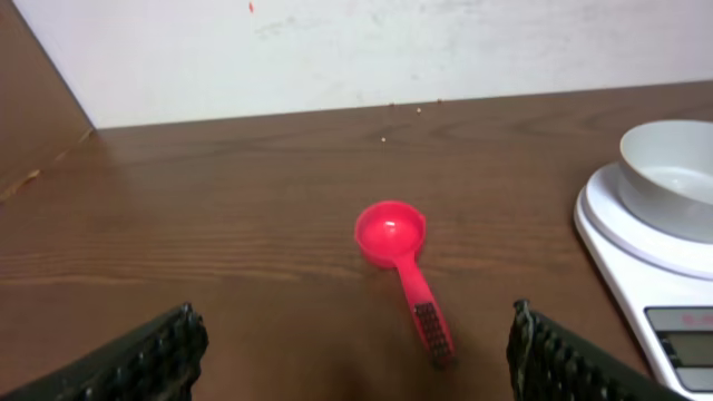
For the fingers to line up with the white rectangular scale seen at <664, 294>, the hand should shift 22.2 cm right.
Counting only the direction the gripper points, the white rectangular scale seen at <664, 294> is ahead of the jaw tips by 13.3 cm.
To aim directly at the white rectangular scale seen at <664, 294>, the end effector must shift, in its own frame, down.
